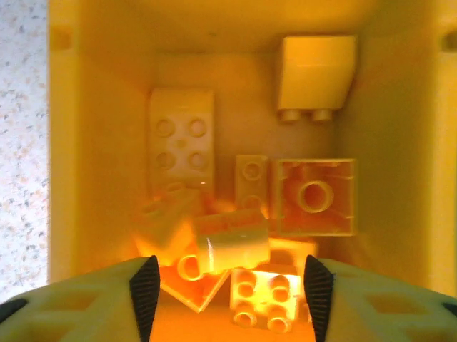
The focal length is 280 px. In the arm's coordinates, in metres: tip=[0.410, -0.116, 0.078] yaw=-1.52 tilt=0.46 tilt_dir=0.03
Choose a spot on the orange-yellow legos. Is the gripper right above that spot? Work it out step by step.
Orange-yellow legos: at (183, 135)
Where the gripper would land: (232, 254)
Offset right in the picture ≈ -0.023 m
Offset up in the picture ≈ 0.051 m
Picture right, in the arm's axes = (cos(yaw), sin(yaw)) = (cos(-1.52), sin(-1.52)) = (0.051, -0.999)
Picture up, in the arm's axes = (-sin(yaw), cos(yaw)) = (0.999, 0.051)
Move = offset right · picture right + offset up · picture up = -0.023 · (0.051, -0.999) + 0.051 · (0.999, 0.051) = (0.050, 0.026) m
Target = tip + move = (0.410, -0.116) + (0.050, 0.026) = (0.460, -0.090) m
Distance to move = √(0.050² + 0.026²) = 0.056 m
Lined up (within 0.02 m)? 0.056 ≥ 0.02, so no
